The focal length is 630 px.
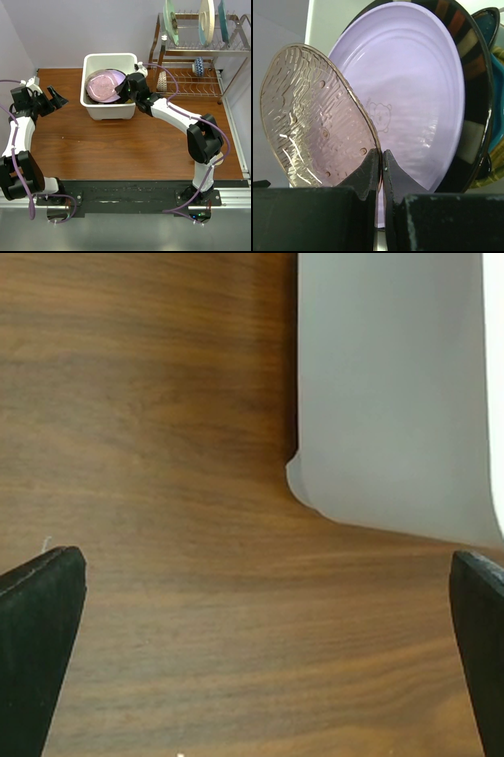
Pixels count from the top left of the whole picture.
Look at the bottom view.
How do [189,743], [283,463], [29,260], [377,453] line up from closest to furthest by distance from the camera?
[377,453] → [29,260] → [189,743] → [283,463]

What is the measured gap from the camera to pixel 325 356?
0.304m

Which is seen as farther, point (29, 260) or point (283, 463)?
point (283, 463)

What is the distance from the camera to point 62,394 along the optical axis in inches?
11.57

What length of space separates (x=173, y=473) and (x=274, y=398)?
0.074m

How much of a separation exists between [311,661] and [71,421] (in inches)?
7.34

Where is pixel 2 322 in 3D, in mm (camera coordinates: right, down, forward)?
(-110, -81, 280)

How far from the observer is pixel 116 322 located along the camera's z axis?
0.306 meters

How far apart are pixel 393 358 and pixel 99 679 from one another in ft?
0.648

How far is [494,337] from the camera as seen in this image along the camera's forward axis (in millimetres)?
197

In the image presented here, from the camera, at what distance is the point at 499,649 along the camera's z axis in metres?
0.112

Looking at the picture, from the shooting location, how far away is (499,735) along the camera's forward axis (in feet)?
0.372

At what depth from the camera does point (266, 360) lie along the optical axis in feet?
1.144

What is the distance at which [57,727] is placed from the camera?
11.58 inches

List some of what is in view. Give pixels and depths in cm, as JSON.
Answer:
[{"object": "bin", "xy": [395, 308], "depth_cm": 25.0}]

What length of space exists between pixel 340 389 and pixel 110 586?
143 millimetres

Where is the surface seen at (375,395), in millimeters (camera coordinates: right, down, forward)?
(53, -47, 265)

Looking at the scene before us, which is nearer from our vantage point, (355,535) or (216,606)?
(216,606)
